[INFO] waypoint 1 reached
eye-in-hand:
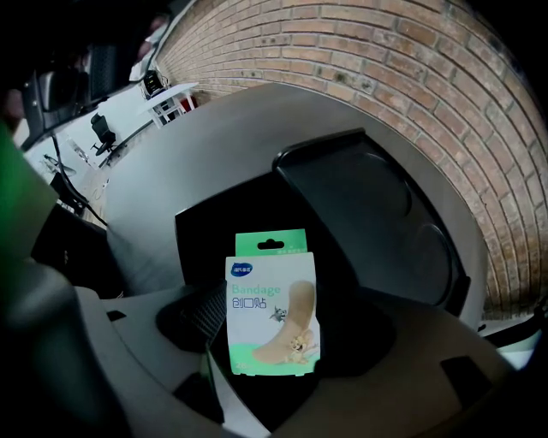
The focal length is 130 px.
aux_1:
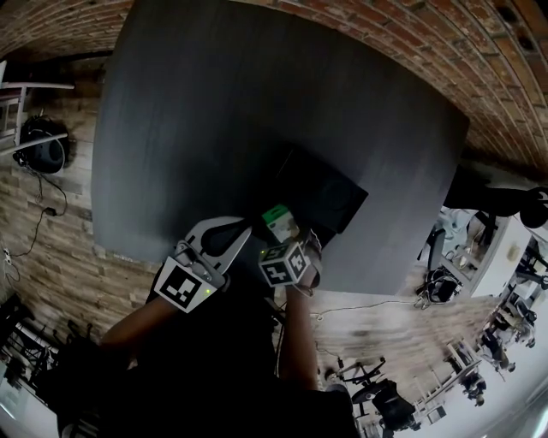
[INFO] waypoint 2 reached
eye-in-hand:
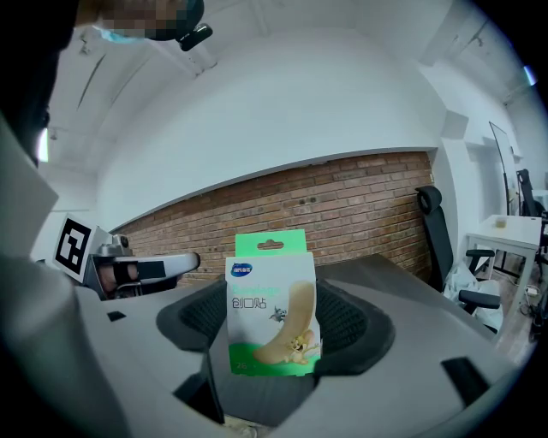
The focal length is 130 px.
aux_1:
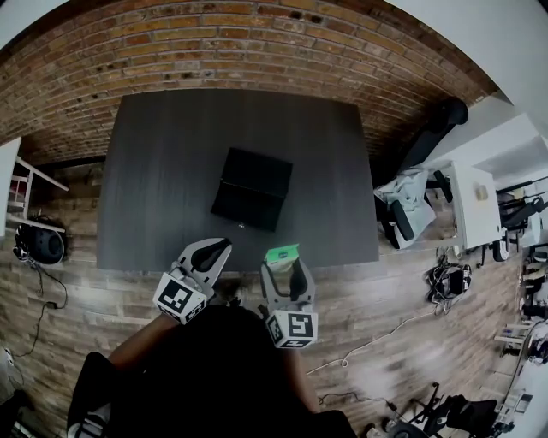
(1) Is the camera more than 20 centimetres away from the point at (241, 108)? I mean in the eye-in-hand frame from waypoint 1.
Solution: yes
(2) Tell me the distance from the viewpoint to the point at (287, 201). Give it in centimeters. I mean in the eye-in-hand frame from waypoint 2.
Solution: Looks like 109.1 centimetres.
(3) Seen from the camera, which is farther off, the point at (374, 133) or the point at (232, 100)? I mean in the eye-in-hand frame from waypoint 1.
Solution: It would be the point at (232, 100).
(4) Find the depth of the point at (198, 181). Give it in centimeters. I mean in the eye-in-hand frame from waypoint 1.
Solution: The point at (198, 181) sits about 28.0 centimetres away.
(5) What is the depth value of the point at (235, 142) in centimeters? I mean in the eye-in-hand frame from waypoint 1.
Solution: Approximately 33.1 centimetres.
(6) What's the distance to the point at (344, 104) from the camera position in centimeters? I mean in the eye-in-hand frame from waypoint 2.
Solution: I'd estimate 78.9 centimetres.
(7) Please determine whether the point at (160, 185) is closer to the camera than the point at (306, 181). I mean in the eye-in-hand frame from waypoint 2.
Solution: no
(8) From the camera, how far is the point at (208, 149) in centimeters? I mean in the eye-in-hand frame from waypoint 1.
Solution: Its depth is about 33.0 centimetres.
